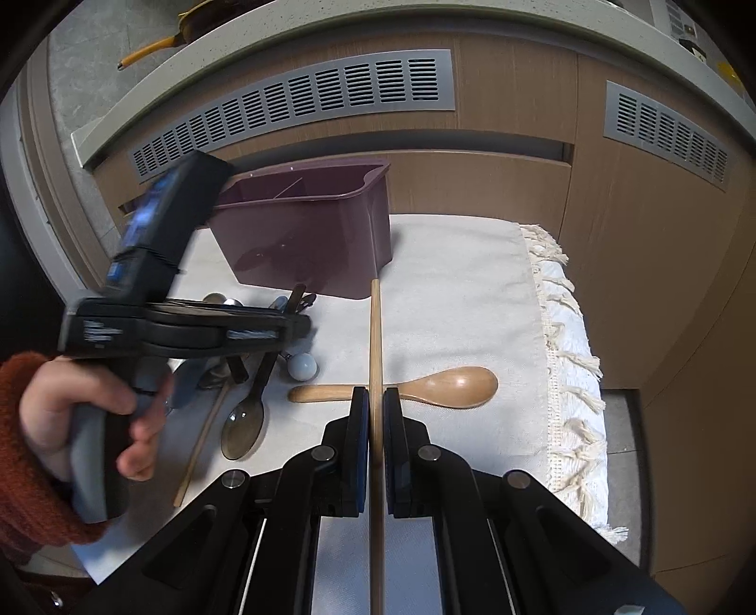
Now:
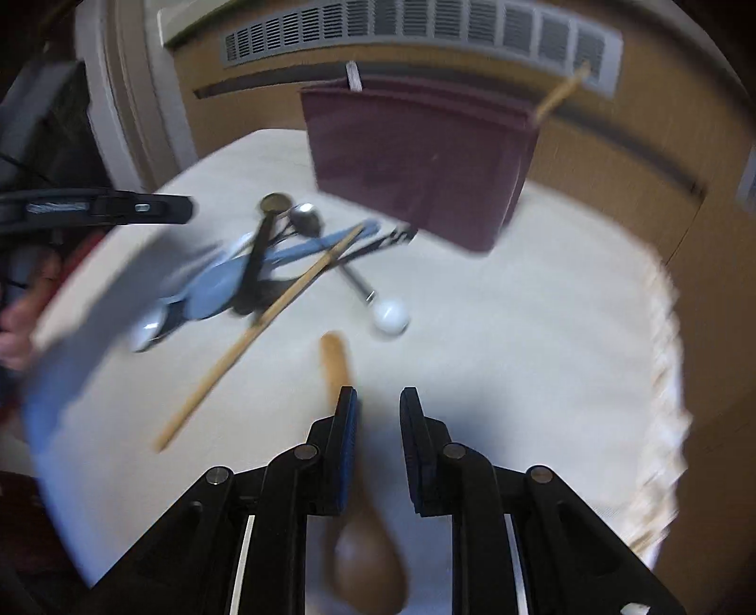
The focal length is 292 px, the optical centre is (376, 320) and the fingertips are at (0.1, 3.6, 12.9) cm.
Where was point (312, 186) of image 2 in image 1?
[233, 279]
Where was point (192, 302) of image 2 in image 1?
[168, 399]
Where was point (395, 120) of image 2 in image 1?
[271, 219]
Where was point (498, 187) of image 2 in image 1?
[359, 240]
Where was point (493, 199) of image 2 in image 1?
[358, 251]
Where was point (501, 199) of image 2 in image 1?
[367, 248]
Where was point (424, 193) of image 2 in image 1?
[311, 266]
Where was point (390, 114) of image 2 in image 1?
[266, 215]
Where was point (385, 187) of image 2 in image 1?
[287, 267]
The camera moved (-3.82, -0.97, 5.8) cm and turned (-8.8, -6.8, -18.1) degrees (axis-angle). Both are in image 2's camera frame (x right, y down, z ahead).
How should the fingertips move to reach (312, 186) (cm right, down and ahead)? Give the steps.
In image 1: (233, 279)
Lens distortion: too large to triangulate
Depth by eye ≈ 25.2 cm
Right of the camera ≈ -6.1 cm
Down from the camera ≈ -12.8 cm
Offset = (right, down, depth) - fingertips = (-6.1, -12.8, 25.2) - (0.1, 3.6, 12.9) = (-6.2, -16.4, 12.3) cm
Between the fingers? no
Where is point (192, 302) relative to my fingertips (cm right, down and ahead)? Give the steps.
In image 1: (168, 399)
Lens distortion: too large to triangulate
Depth by eye ≈ 16.2 cm
Right of the camera ≈ -11.9 cm
Down from the camera ≈ -1.2 cm
Offset = (right, down, depth) - fingertips = (-11.9, -1.2, 16.2) - (0.1, 3.6, 12.9) = (-12.0, -4.8, 3.3) cm
Between the fingers? no
